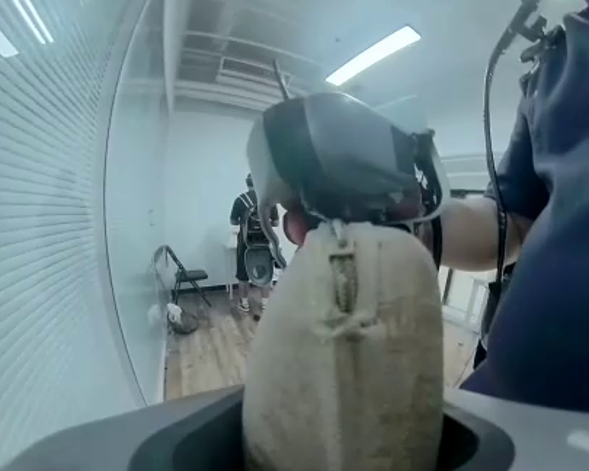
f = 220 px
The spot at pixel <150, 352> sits 1174 millimeters from the camera.
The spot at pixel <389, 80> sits 2956 millimeters from the camera.
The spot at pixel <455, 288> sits 2522 millimeters from the camera.
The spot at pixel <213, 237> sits 3290 millimeters from the camera.
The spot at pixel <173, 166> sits 2940 millimeters from the camera.
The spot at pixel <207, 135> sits 3122 millimeters from the camera.
